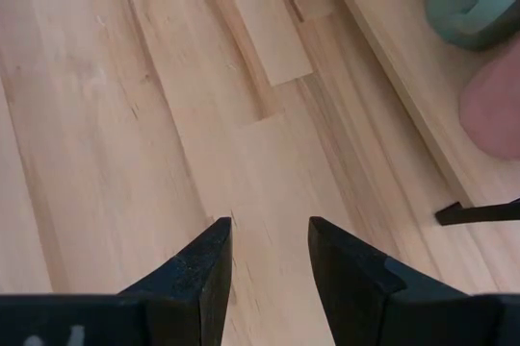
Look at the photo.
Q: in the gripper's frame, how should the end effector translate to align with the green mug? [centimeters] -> right: 13.0 cm, then up: 7.6 cm
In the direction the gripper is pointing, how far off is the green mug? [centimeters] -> 11.5 cm
